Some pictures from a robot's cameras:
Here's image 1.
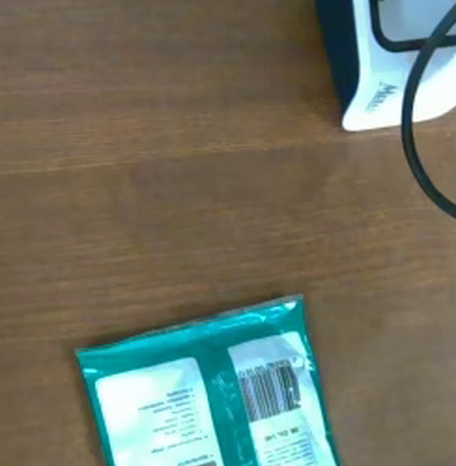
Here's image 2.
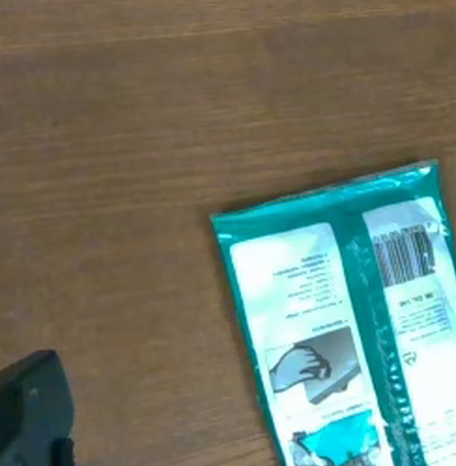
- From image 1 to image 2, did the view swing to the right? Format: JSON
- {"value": "no"}
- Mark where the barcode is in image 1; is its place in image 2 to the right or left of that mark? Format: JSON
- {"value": "right"}
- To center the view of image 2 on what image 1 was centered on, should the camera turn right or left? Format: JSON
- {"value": "right"}
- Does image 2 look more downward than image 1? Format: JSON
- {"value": "yes"}
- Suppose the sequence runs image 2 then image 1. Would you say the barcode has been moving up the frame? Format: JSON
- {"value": "no"}
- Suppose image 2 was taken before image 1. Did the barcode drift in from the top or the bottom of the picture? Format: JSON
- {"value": "the top"}
